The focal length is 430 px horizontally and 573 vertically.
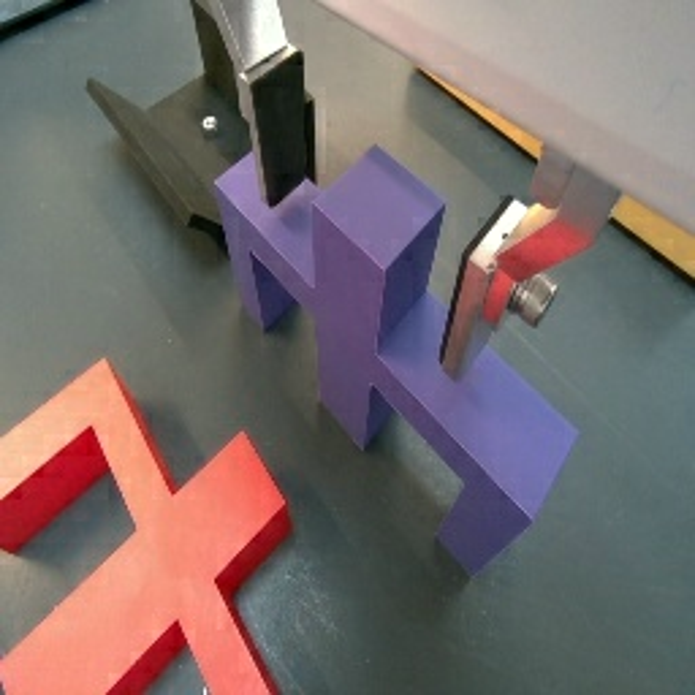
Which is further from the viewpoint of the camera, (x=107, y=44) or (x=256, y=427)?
(x=107, y=44)

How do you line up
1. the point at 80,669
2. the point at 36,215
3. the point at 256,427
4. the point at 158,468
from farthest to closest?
1. the point at 36,215
2. the point at 256,427
3. the point at 158,468
4. the point at 80,669

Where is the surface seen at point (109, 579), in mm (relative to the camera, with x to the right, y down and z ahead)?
(-83, 63, 152)

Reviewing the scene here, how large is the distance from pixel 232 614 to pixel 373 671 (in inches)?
2.34

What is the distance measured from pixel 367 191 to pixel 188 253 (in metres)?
0.156

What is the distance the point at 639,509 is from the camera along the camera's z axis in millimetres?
194

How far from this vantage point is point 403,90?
0.318 metres

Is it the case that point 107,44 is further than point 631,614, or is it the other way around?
point 107,44

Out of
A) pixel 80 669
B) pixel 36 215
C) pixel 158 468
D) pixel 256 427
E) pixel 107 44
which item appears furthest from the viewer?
pixel 107 44

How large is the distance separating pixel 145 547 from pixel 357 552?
8.6 centimetres

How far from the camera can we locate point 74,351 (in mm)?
226

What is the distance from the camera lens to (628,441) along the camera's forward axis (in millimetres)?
207

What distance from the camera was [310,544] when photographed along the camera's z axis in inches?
7.37

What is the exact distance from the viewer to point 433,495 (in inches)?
7.73

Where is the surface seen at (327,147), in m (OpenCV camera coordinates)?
(-0.009, -0.103, 0.292)

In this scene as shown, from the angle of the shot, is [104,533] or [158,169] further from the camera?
[158,169]

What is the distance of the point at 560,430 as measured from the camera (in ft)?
0.449

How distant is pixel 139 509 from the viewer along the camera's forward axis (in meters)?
0.163

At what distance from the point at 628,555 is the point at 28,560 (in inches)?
10.38

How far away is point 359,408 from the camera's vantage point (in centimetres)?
18.2

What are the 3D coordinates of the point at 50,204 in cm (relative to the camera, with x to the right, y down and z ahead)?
(-18.6, -6.8, 26.9)

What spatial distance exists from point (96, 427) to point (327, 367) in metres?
0.099

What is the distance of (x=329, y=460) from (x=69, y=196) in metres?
0.216
